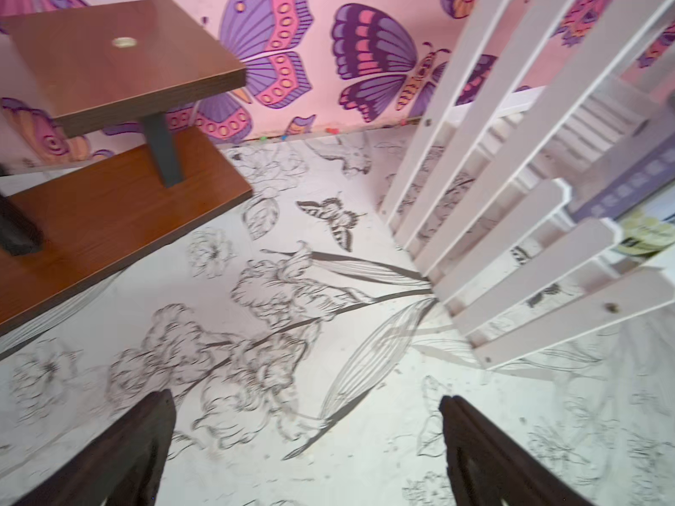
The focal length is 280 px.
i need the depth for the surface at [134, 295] Roughly 27.6 centimeters.
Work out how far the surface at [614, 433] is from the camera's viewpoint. 30.9 centimeters from the camera.
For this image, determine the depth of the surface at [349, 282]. About 33.4 centimeters from the camera.
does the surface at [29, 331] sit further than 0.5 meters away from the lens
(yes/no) No
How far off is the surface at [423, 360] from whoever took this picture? Approximately 30.5 centimeters.
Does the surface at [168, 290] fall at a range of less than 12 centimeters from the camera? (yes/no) No
